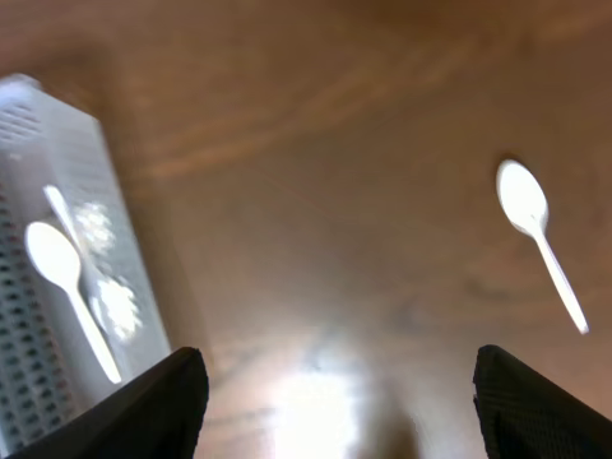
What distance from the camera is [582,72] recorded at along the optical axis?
0.358 meters

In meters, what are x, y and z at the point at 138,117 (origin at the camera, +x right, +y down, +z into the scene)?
(-0.161, -0.108, 0.410)

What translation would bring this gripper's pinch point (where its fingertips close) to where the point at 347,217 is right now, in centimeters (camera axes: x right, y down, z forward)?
(3.4, -4.6, 29.6)

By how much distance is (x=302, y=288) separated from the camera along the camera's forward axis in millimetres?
399

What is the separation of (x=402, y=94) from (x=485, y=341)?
0.244m

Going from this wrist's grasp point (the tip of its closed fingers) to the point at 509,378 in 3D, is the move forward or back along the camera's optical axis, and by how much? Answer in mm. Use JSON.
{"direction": "back", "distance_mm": 20}

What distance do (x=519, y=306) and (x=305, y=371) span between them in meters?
0.213

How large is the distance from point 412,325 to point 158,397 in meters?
0.344

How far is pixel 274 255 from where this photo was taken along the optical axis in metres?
0.401

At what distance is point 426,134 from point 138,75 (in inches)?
11.08

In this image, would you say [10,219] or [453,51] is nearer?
[453,51]

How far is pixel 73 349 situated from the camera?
0.421 m

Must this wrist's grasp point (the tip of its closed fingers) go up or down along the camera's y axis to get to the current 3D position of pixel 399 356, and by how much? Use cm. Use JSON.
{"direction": "down", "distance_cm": 8.7}

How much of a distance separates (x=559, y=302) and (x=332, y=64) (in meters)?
0.308

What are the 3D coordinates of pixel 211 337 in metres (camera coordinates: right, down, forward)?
(-0.092, 0.106, 0.413)

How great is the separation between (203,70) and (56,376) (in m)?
0.326

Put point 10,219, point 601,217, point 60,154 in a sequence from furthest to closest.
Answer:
point 10,219
point 601,217
point 60,154

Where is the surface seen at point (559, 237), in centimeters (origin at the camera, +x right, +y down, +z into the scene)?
(23.5, 0.8, 36.7)

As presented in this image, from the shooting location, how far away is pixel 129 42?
1.336 ft

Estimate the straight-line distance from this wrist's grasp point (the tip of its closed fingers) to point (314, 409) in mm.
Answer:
340

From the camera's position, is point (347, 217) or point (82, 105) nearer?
point (347, 217)

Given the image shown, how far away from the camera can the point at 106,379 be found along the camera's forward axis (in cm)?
42.1

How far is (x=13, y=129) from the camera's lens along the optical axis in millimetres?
389

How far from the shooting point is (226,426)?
0.415m

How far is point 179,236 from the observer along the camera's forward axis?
41.1cm

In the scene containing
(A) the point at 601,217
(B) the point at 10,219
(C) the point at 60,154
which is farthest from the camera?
(B) the point at 10,219
